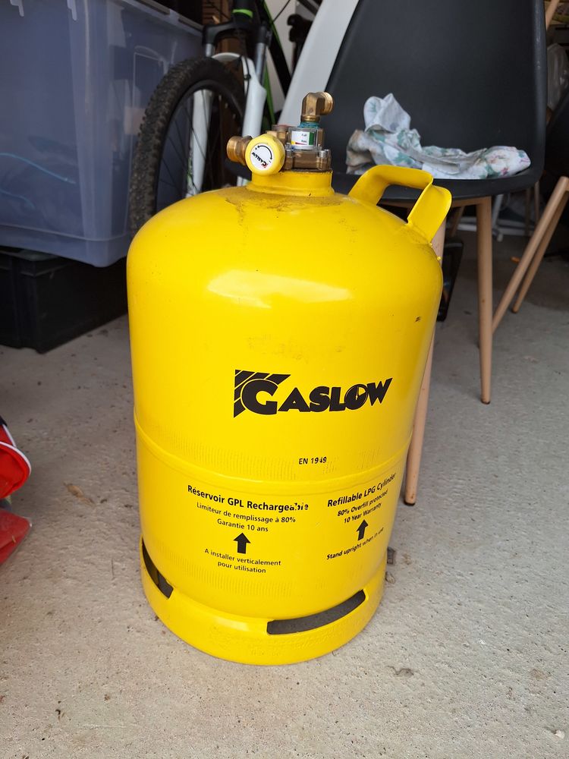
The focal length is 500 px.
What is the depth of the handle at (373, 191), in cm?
51.7
